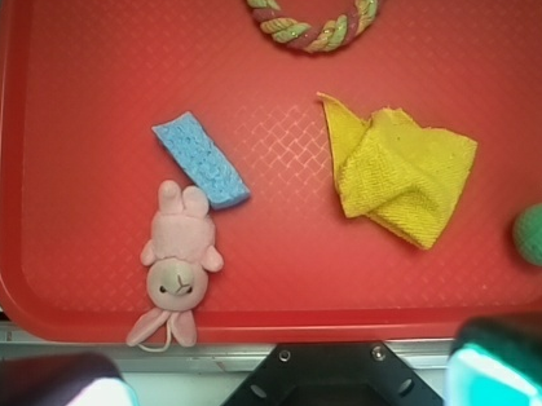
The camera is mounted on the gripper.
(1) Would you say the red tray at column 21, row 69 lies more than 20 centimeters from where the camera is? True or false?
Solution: True.
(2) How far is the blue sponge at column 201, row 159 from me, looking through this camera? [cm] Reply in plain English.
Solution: The blue sponge at column 201, row 159 appears at a camera distance of 26.8 centimeters.
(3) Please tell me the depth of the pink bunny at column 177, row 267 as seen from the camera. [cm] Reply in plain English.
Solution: The distance from the camera to the pink bunny at column 177, row 267 is 24.9 centimeters.
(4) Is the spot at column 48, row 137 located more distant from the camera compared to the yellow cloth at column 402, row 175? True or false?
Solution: True.
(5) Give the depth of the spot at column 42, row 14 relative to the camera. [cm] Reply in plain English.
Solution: Relative to the camera, the spot at column 42, row 14 sits at a depth of 30.7 centimeters.
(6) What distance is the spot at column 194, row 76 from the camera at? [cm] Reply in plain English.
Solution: The spot at column 194, row 76 sits 29.7 centimeters from the camera.
